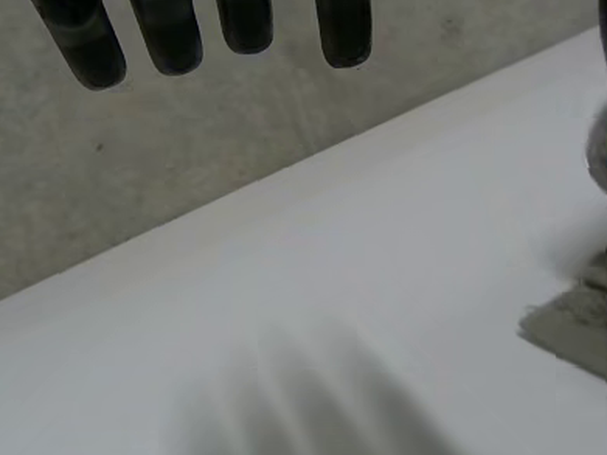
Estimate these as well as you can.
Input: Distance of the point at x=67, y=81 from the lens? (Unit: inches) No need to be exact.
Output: 25 in
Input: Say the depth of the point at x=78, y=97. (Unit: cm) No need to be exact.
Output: 63 cm
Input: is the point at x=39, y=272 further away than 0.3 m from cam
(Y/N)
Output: Y
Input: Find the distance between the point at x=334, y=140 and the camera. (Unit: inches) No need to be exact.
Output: 28 in
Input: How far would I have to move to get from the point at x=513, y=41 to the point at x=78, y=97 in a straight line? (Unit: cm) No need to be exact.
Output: 51 cm
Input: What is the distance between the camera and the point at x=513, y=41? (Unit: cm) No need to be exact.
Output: 75 cm
